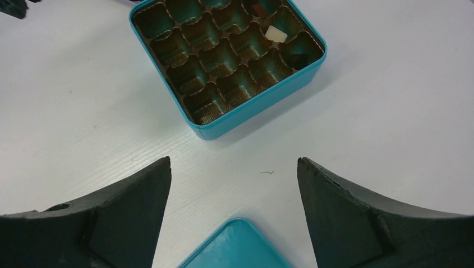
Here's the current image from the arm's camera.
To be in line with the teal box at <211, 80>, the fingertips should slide 2.6 centimeters left.
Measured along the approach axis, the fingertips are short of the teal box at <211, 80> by 14.3 centimeters.
